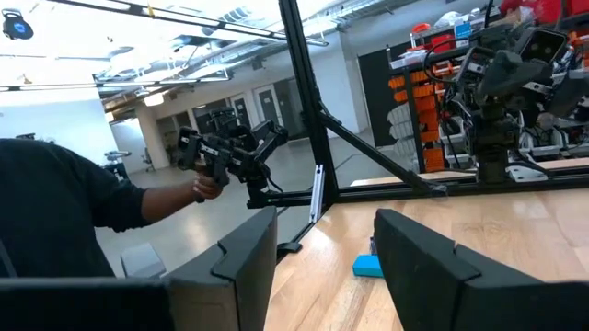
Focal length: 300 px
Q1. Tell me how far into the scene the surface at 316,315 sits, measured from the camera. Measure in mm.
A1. 377 mm

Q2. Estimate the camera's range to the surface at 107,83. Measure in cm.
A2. 488.1 cm

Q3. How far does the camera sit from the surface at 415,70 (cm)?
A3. 235.0 cm

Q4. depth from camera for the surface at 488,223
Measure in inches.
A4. 19.1 in

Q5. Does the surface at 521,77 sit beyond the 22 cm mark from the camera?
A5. yes

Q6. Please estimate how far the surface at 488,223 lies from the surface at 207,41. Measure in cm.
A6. 547.7 cm

